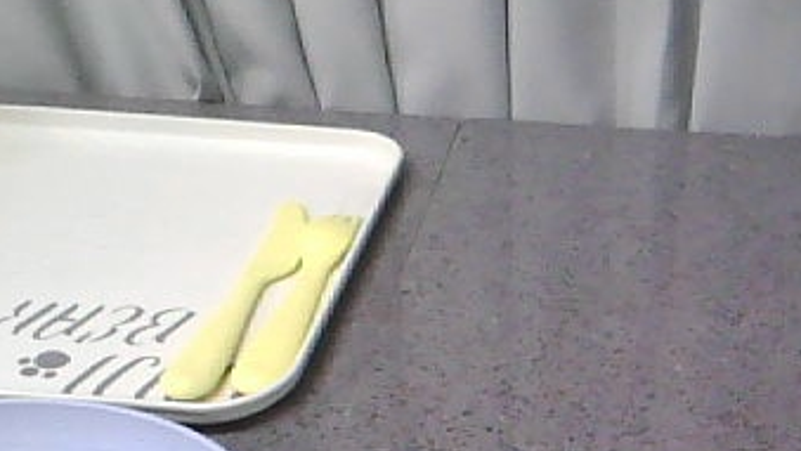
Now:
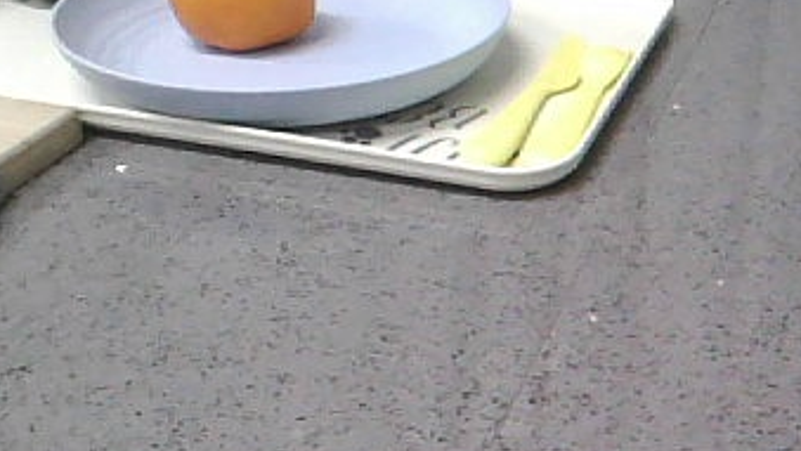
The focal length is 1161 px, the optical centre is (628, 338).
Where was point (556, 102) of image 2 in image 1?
[274, 293]
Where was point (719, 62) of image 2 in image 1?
[456, 219]
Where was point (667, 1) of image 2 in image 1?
[395, 149]
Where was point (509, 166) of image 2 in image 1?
[217, 393]
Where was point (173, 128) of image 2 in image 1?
out of view
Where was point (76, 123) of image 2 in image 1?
out of view
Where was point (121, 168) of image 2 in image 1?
out of view
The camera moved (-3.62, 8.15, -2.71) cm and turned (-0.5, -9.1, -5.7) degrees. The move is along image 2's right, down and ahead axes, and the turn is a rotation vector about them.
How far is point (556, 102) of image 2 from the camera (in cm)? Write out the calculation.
In image 1: (274, 293)
Lens distortion: small
With the camera's turn undone = (274, 293) rotated by (0.5, 9.1, 5.7) degrees = (474, 260)
Shift in y = 260 − 102 = 158 px
Pixels from centre = 260 − 338 = -78 px
Depth = (focal length × move down − pixels from centre × move ahead) / shift = (1161 × 8.15 − (-78) × (-2.71)) / 158 = (9462.15 − 211.38) / 158 = 9250.77 / 158 = 58.5 cm
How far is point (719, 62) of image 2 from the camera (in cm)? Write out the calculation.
In image 1: (456, 219)
Lens distortion: small
With the camera's turn undone = (456, 219) rotated by (0.5, 9.1, 5.7) degrees = (654, 203)
Shift in y = 203 − 62 = 141 px
Pixels from centre = 203 − 338 = -135 px
Depth = (focal length × move down − pixels from centre × move ahead) / shift = (1161 × 8.15 − (-135) × (-2.71)) / 141 = (9462.15 − 365.85) / 141 = 9096.3 / 141 = 64.5 cm
